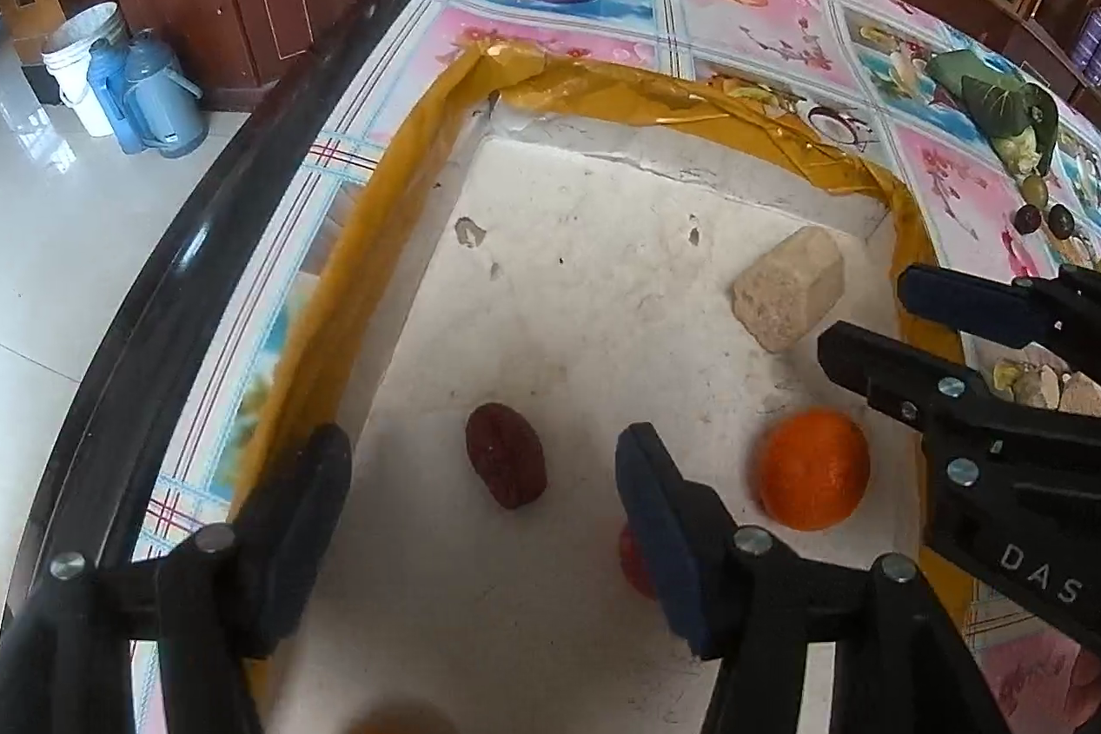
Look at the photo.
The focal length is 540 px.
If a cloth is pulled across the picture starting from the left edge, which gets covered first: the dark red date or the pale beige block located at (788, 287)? the dark red date
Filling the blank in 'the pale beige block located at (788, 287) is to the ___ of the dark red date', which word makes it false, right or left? left
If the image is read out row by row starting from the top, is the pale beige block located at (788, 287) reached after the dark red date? no
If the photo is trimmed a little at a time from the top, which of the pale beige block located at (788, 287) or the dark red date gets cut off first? the pale beige block
